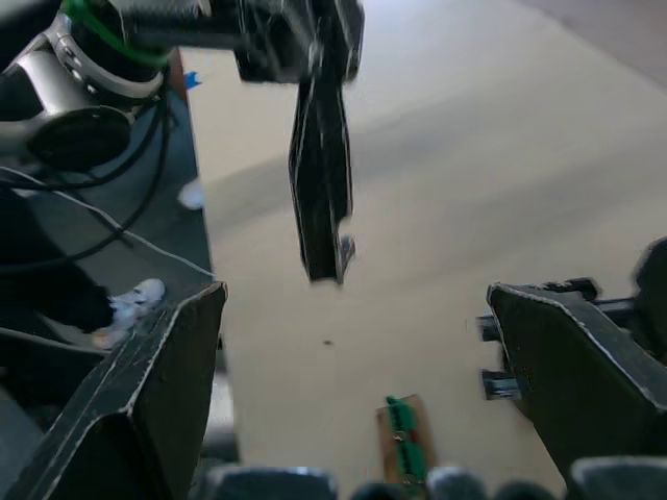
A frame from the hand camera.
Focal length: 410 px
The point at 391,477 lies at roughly 21.5 cm from the camera.
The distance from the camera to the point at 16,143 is 26.3 cm.
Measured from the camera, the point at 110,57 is 25.2 cm away.
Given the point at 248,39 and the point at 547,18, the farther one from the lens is the point at 547,18.
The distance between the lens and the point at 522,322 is 9.0 cm.
